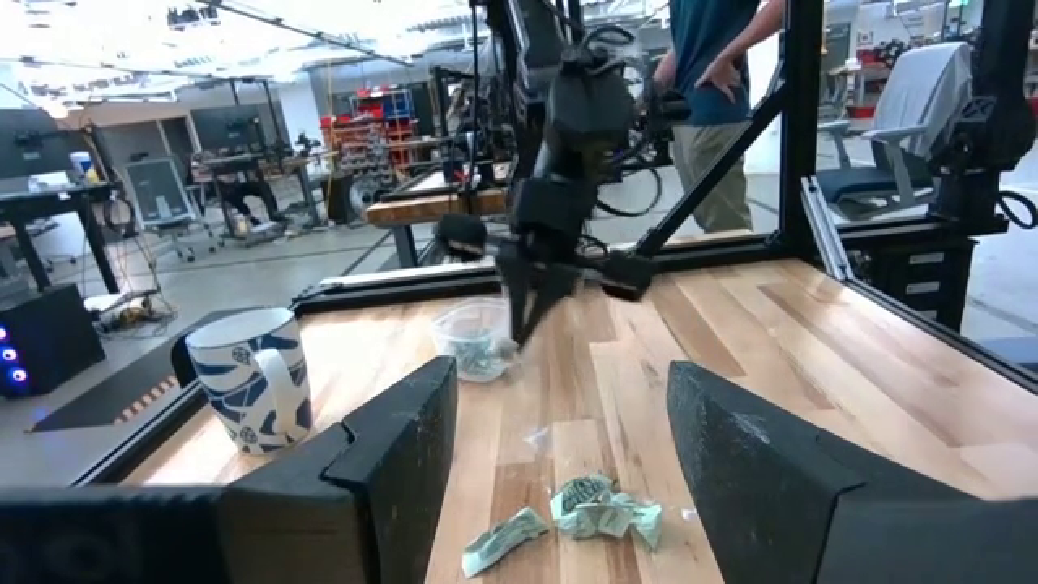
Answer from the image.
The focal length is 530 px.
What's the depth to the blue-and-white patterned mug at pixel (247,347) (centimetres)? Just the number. 40.3
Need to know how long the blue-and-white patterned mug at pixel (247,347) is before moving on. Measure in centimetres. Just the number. 12.0
